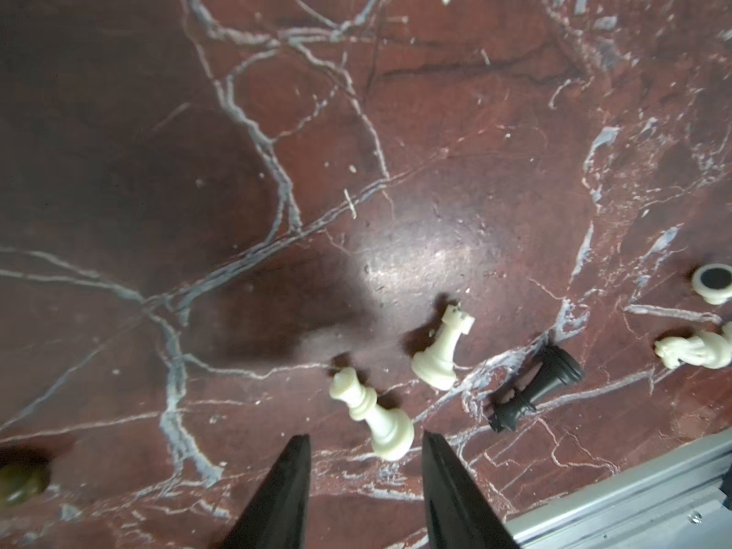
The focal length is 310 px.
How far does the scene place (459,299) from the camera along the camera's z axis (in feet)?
0.408

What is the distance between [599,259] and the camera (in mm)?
134

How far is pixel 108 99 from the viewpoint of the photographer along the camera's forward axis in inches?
2.94

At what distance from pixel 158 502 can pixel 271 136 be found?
14.3 cm

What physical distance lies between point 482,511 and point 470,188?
0.087 m

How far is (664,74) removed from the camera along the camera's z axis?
0.354 ft

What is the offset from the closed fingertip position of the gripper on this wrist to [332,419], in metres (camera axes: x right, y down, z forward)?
(-0.014, 0.008, 0.037)

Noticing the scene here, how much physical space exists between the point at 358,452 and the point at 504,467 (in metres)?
0.094

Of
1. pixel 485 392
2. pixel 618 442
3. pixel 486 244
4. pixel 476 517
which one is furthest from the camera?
pixel 618 442

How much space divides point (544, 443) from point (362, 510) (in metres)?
0.110

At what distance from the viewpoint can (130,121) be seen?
77 millimetres

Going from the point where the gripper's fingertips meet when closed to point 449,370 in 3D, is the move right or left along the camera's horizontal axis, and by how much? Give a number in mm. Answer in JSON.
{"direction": "right", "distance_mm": 32}

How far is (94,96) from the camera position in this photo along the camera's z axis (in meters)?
0.074

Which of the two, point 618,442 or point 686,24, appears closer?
point 686,24

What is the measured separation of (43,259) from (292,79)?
8.2 cm

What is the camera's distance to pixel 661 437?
21.0cm

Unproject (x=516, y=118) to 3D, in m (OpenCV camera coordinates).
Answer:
(0.050, -0.048, 0.101)

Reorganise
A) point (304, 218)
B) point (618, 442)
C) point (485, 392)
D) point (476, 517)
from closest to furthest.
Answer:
1. point (476, 517)
2. point (304, 218)
3. point (485, 392)
4. point (618, 442)

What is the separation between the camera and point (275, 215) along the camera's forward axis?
9.4 cm

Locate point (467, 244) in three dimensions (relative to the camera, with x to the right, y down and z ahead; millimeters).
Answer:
(38, -10, 115)

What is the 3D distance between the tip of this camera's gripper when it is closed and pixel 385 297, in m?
0.047

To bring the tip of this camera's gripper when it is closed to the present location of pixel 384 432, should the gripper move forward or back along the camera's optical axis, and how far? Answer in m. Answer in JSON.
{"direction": "forward", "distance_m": 0.028}

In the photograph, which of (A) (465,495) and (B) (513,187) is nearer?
(A) (465,495)

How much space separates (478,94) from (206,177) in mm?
85

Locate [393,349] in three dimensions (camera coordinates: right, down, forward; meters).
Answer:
(0.011, 0.029, 0.126)

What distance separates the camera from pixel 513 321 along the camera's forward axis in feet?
0.446

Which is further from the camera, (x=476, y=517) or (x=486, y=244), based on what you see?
(x=486, y=244)
